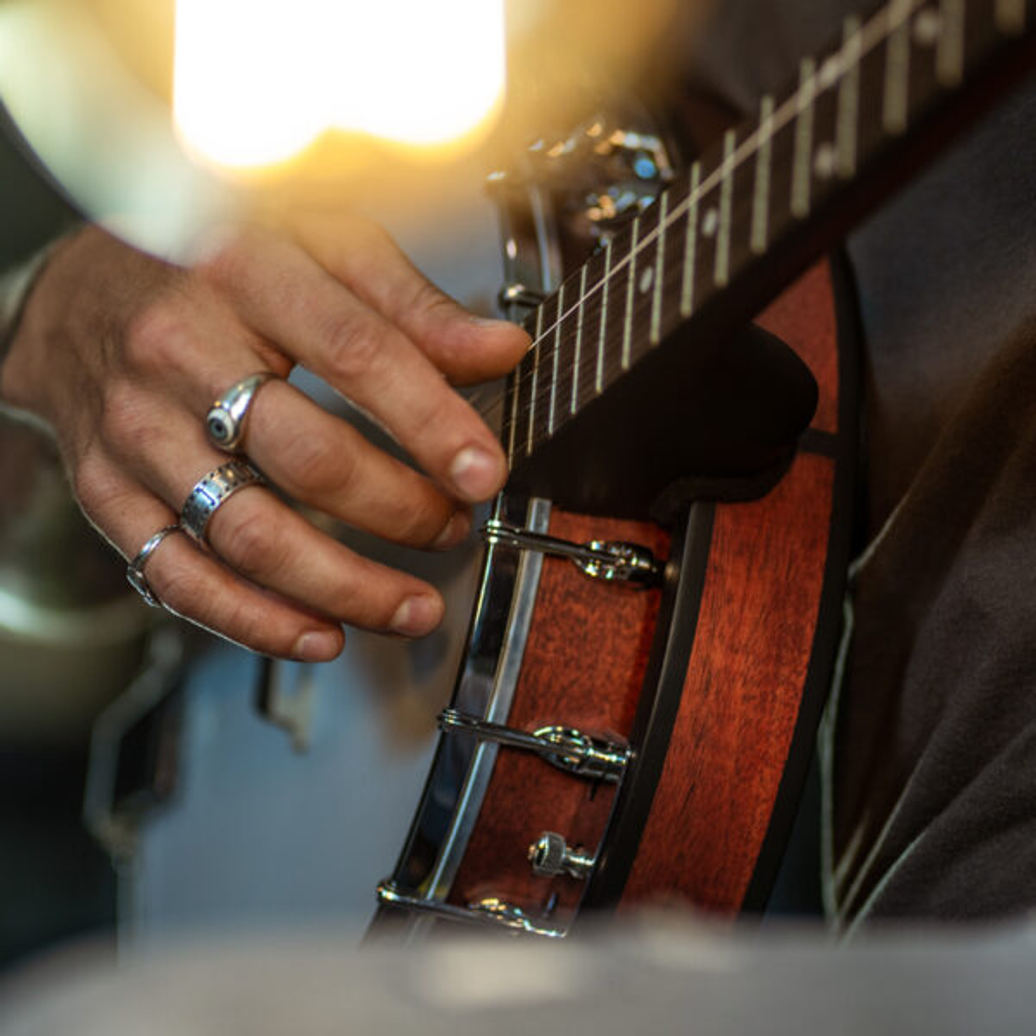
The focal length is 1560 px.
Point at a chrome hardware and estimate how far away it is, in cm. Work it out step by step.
Location: (548, 745)
Edges: (439, 717), (625, 765)
Size in pixels = sqrt((625 - 439)^2 + (765 - 717)^2) = 192 px
Physical size: about 5.6 cm
Depth = focal length * physical size / size in pixels = 1560 * 5.6 / 192 = 45.5 cm
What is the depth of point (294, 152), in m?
0.538
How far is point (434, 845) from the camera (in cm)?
46.6
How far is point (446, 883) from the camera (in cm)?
46.7
